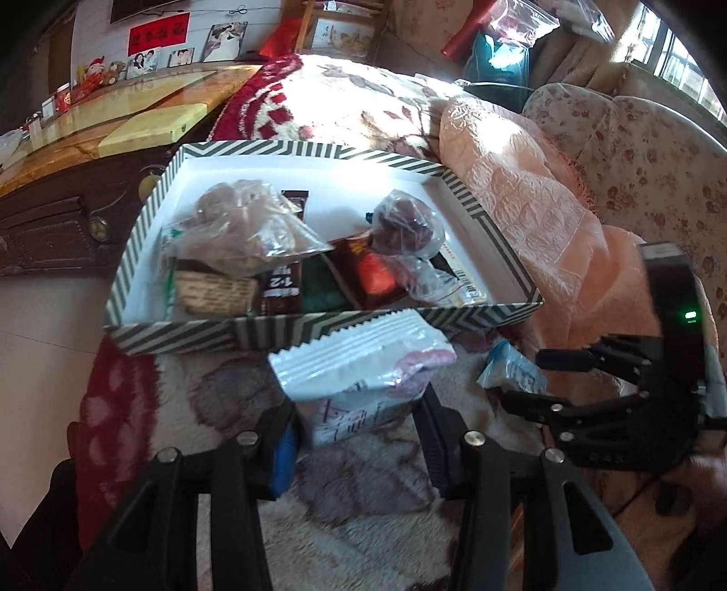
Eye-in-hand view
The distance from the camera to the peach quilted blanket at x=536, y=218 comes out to 278 mm.
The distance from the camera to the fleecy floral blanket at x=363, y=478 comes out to 130 mm.
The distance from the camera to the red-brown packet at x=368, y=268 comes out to 179 mm.
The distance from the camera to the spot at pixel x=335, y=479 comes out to 125 mm.
